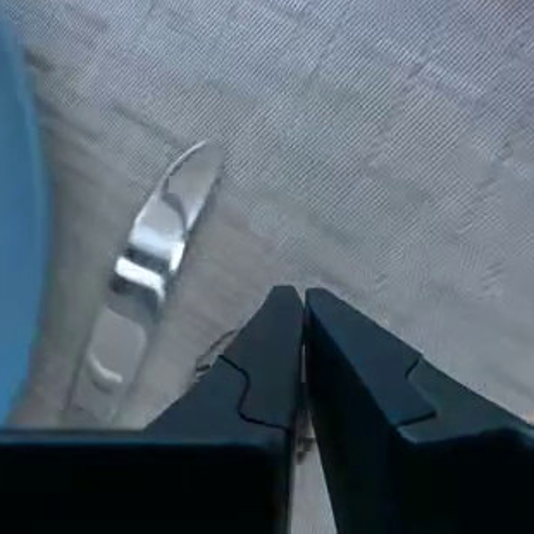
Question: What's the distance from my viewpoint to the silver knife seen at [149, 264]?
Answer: 17.4 cm

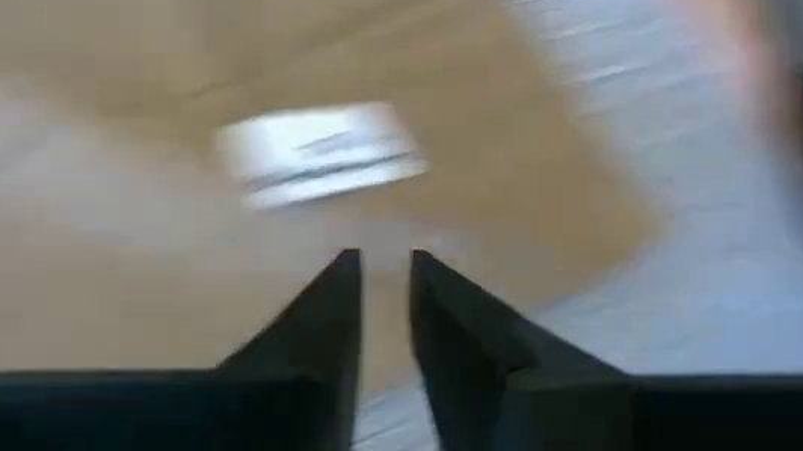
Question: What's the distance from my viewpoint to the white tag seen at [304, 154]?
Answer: 17.1 cm

